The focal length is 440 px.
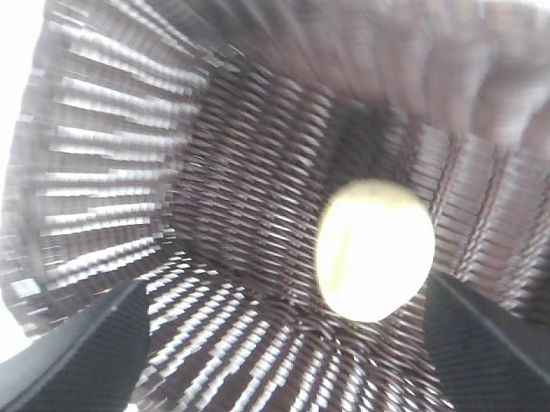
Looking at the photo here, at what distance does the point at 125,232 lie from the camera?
24.5cm

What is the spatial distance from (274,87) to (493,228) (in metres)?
0.12

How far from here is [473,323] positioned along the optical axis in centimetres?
9.2

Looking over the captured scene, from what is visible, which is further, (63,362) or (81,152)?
(81,152)

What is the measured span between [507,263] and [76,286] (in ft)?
0.66

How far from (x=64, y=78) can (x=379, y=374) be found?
0.20 metres

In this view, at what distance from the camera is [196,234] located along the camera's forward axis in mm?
239

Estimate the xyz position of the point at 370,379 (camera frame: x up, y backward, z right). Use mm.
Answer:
(-88, -213, 45)

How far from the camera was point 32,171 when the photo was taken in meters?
0.20

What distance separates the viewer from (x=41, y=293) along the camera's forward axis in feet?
0.68

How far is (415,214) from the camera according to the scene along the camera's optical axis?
0.680ft

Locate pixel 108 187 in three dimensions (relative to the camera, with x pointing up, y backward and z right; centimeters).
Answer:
(0.5, -23.8, -9.1)

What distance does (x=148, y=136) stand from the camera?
9.54 inches

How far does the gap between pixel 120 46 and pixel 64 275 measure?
11.5cm

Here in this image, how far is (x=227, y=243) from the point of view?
0.23 meters

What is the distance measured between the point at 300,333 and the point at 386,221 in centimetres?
7.2

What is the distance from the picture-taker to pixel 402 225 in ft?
0.68

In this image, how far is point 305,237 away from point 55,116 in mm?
131

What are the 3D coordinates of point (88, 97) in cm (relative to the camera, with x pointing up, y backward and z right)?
(4.8, -21.6, -9.2)

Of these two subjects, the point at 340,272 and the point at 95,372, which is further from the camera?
the point at 340,272

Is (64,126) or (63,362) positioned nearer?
(63,362)
